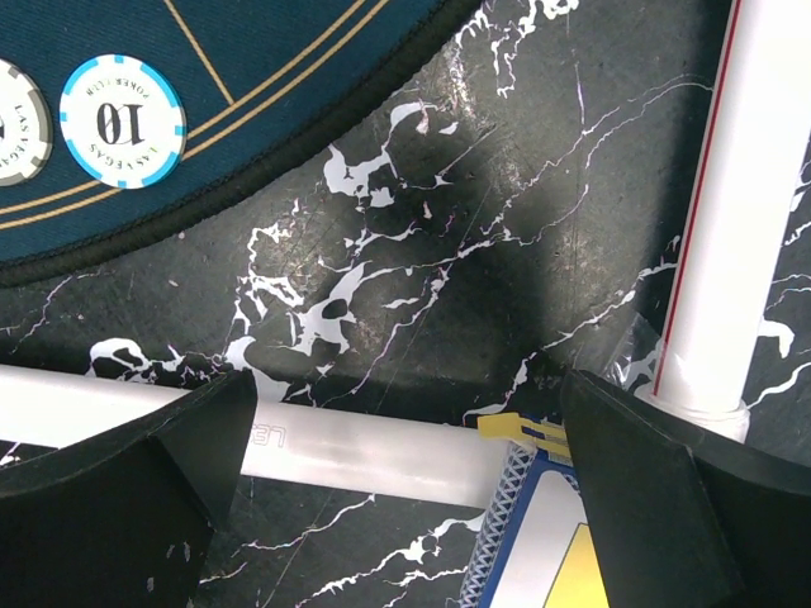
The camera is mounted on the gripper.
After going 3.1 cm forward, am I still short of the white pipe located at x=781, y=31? Yes
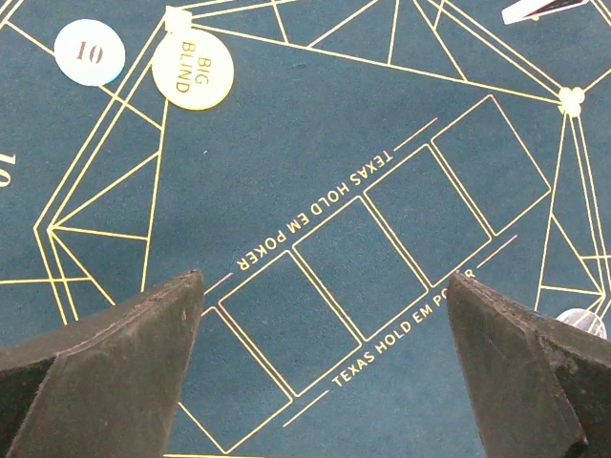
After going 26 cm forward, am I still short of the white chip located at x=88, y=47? No
